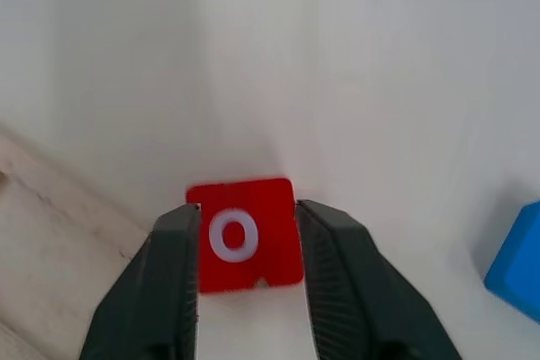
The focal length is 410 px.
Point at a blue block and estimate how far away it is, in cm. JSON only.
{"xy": [524, 275], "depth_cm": 10.9}
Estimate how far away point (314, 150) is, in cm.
13.6
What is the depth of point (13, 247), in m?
0.129
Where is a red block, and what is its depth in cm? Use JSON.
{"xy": [248, 234], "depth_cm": 11.4}
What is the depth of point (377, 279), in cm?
6.5
